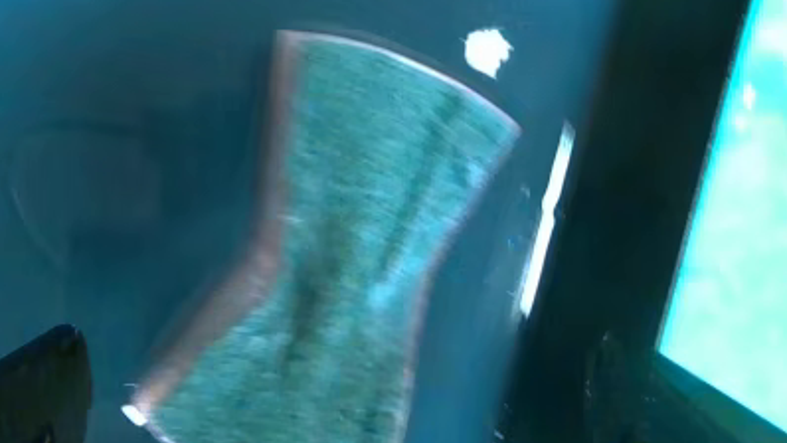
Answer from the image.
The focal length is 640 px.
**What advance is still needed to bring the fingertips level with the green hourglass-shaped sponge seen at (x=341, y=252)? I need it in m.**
0.040 metres

